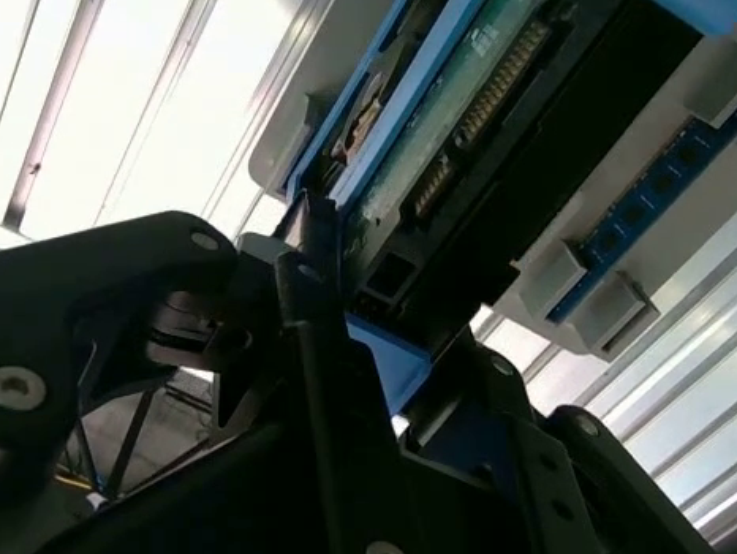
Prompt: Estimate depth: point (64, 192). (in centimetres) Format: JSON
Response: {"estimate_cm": 29.5}

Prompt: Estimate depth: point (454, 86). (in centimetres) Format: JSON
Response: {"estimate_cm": 12.2}

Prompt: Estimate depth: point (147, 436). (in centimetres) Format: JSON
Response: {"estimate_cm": 147.7}

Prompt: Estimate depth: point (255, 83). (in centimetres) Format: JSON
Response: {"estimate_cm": 27.4}

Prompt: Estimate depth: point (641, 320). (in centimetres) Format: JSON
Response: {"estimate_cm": 30.6}

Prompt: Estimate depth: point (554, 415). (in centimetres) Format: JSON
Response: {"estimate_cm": 12.2}

